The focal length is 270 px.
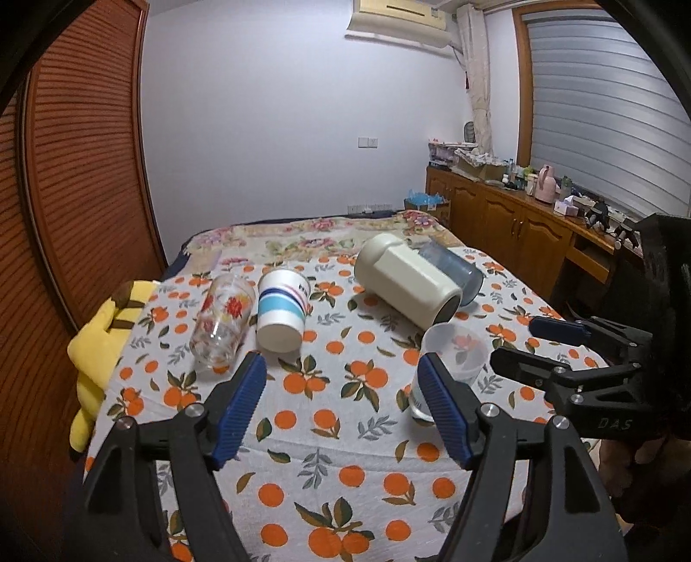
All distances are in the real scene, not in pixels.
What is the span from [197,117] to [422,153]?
1973mm

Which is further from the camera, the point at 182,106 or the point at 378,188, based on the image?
the point at 378,188

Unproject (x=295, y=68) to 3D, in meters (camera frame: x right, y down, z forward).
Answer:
(-0.376, -1.690, 1.514)

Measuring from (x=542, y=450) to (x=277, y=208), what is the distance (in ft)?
7.45

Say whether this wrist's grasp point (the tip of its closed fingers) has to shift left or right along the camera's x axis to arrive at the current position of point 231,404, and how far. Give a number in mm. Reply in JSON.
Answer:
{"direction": "left", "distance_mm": 38}

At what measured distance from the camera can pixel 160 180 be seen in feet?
5.52

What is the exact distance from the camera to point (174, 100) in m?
1.36

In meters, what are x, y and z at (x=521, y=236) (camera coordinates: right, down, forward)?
(1.083, -0.307, 1.328)

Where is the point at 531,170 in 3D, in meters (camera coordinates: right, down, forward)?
(1.404, -0.875, 1.471)

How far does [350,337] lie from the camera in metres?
0.32

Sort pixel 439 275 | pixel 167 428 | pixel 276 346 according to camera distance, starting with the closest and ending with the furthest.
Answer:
pixel 167 428 → pixel 276 346 → pixel 439 275

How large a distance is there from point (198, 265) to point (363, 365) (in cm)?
94.9

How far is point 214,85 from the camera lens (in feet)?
4.63

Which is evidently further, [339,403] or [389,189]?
[389,189]

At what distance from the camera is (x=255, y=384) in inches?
3.98

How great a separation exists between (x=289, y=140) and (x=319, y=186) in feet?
1.54

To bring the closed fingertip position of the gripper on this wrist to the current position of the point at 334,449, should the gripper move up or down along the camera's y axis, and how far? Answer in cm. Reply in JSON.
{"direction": "down", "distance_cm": 10.4}

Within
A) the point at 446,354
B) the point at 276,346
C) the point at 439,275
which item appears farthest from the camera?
the point at 439,275

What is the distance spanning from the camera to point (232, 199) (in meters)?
1.97

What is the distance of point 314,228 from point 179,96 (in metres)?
1.63

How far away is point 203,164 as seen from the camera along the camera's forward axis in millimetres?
1739

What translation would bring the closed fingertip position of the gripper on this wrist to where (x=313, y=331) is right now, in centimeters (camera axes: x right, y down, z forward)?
(-3.7, 2.0, 19.8)

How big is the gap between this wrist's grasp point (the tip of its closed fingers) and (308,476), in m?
0.13

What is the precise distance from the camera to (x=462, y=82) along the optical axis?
70.85 inches

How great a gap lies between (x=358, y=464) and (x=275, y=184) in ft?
7.04

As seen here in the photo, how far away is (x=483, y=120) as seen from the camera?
167.8 cm

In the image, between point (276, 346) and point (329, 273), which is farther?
point (329, 273)
